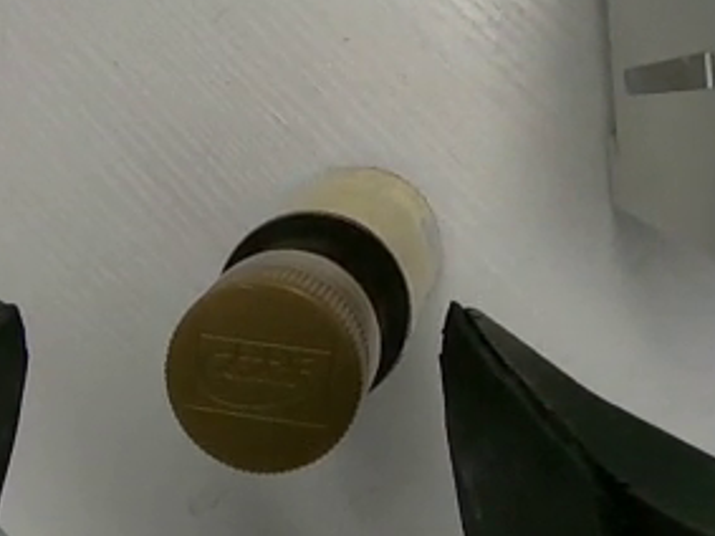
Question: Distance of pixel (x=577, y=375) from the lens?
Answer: 28.6 cm

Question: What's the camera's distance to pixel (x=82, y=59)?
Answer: 28.5 cm

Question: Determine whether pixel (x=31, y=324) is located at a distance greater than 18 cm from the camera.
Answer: yes

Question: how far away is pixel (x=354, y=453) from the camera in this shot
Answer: 29.5 cm

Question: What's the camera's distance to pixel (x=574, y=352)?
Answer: 28.5 cm

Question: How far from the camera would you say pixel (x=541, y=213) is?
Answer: 28.0 cm

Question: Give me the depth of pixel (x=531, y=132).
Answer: 27.7 cm

